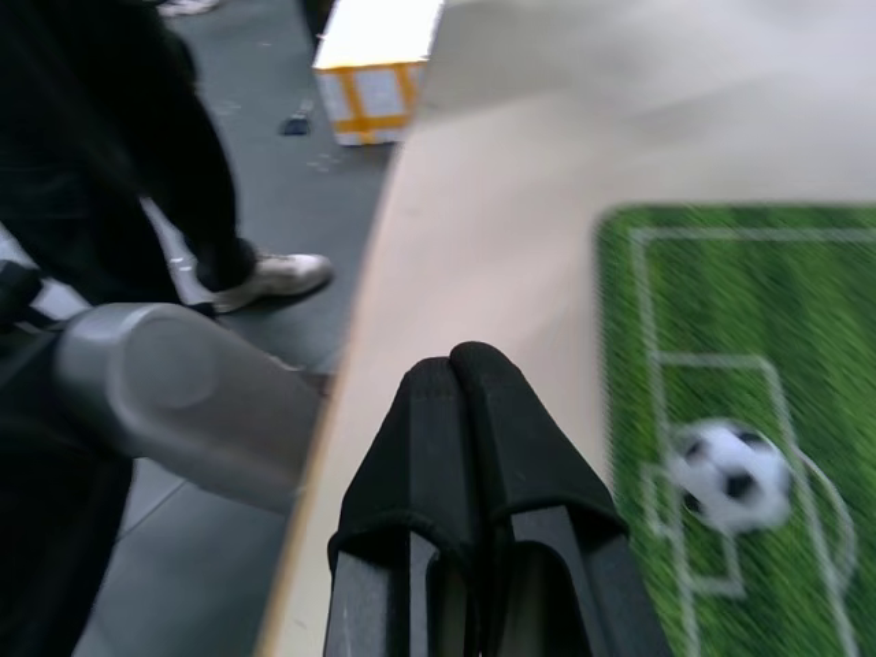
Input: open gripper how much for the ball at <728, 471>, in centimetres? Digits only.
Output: 2.8
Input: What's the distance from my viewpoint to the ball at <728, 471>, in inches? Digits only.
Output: 5.1
